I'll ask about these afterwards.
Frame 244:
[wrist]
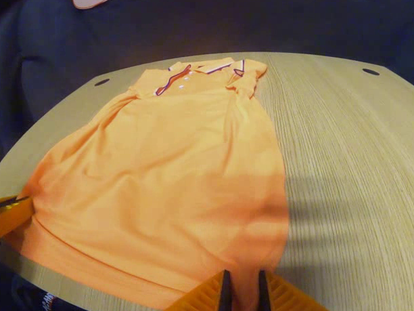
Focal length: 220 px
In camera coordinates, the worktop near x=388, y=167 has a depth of 0.18 m.
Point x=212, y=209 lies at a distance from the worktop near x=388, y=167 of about 0.20 m.
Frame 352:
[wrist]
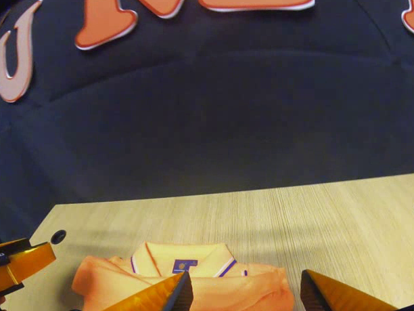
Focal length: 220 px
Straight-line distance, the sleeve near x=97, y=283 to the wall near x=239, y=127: 0.38 m.
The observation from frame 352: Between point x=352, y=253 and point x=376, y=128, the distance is 0.26 m.
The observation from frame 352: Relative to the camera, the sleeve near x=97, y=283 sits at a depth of 0.26 m.
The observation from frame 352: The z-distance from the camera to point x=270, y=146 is 0.37 m.
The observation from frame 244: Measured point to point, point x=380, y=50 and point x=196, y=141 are 0.74 m apart.
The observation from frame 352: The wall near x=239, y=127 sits 0.35 m from the camera.
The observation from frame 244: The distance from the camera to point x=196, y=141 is 0.24 m.
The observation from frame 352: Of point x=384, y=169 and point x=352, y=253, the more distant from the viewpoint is point x=384, y=169.
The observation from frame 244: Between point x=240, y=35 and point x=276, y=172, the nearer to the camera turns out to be point x=276, y=172.
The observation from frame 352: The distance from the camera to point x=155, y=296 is 0.10 m.
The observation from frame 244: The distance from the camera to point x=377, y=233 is 0.13 m.
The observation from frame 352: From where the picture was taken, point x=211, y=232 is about 0.35 m away.
